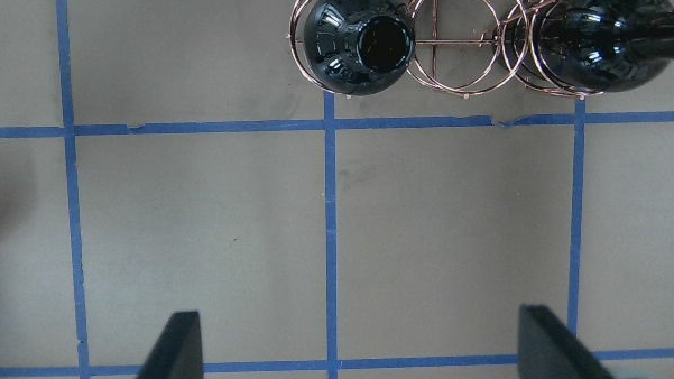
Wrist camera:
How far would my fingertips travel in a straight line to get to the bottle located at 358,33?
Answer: 122 mm.
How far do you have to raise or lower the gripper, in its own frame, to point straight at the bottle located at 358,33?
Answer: Up 94 mm.
